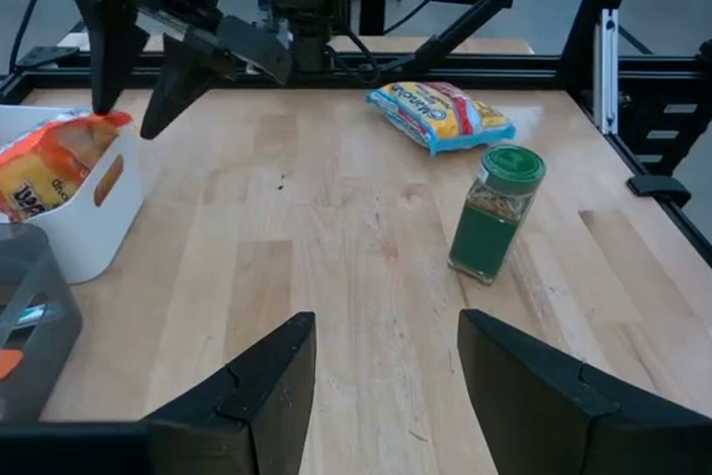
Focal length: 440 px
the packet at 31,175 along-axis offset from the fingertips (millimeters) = 186
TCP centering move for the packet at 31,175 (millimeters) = 215 to the left / 3 up
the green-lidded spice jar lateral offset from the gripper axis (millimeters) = 99 to the right
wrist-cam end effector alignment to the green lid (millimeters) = 107 to the right / 6 up
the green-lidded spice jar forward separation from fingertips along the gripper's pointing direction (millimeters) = 204
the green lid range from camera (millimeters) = 304
